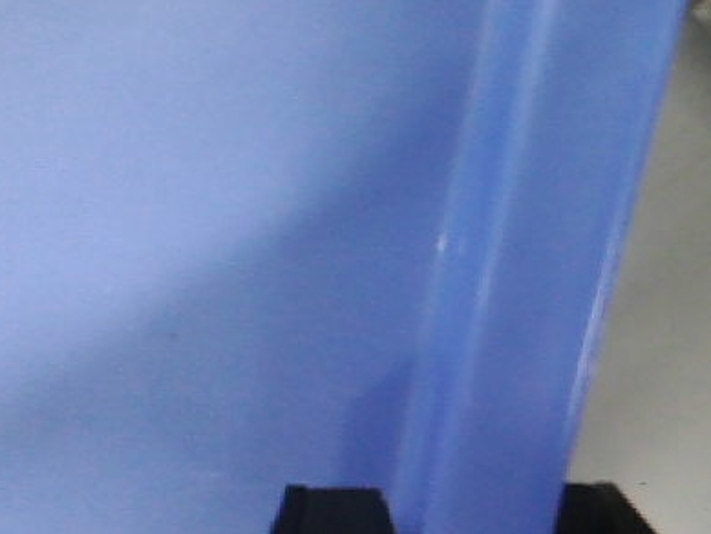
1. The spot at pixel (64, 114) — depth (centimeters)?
It's 19.7cm away.
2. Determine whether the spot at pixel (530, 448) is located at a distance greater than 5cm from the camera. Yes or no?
Yes.
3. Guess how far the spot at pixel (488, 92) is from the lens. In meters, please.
The depth is 0.157m.
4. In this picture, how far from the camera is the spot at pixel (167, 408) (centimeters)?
I'd say 18.5cm.
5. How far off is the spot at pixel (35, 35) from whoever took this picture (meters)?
0.202m or so.
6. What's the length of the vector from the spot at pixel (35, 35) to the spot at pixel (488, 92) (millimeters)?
approx 102mm
